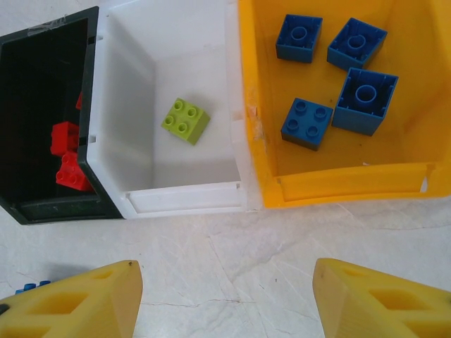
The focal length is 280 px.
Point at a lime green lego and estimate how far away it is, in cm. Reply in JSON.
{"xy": [187, 121], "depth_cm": 25.2}
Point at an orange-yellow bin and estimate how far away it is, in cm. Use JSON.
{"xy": [421, 128], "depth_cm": 18.3}
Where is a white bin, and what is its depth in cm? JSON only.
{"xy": [163, 51], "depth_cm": 28.3}
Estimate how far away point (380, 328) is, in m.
0.06
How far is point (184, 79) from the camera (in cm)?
28.6
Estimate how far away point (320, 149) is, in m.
0.23
